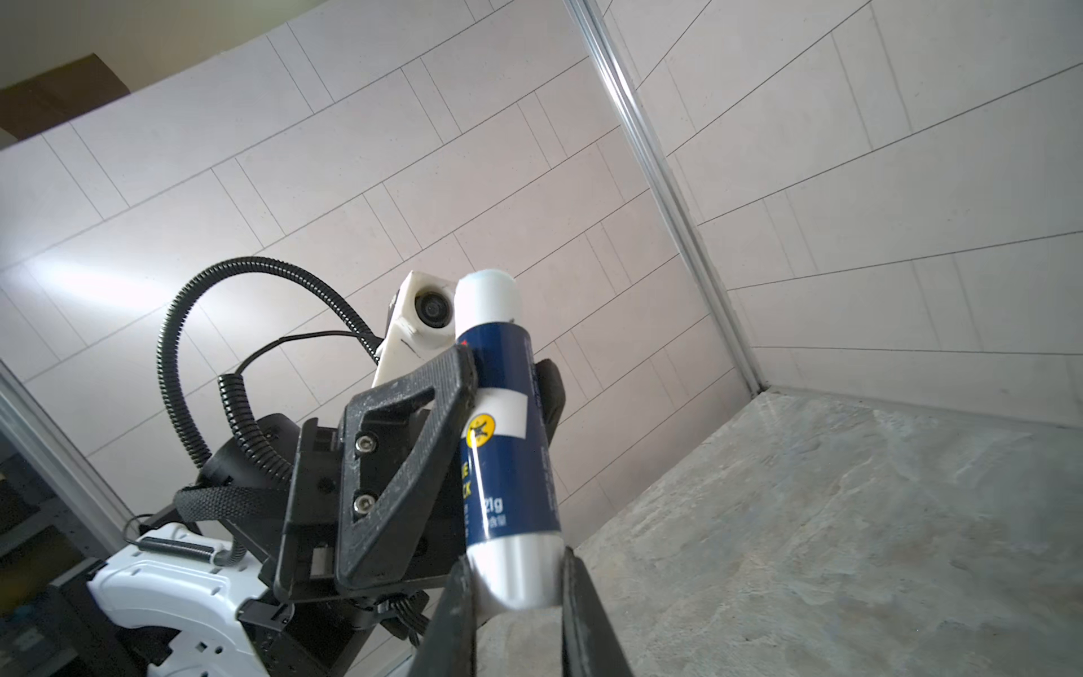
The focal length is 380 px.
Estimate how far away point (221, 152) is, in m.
0.60
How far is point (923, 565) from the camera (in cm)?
36.7
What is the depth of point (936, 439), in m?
0.47
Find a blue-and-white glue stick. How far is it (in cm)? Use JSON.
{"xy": [509, 497], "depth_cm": 9.4}
